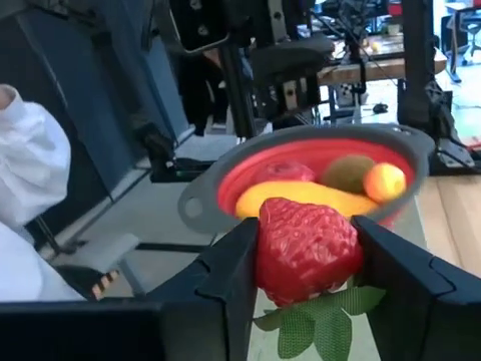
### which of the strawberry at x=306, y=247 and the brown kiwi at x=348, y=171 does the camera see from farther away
The brown kiwi.

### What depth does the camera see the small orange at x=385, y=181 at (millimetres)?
237 millimetres.

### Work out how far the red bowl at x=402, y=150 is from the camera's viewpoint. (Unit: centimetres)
31.2 centimetres.

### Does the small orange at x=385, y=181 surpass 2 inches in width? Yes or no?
No.

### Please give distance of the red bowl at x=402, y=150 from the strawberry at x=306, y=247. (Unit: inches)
9.9 inches.

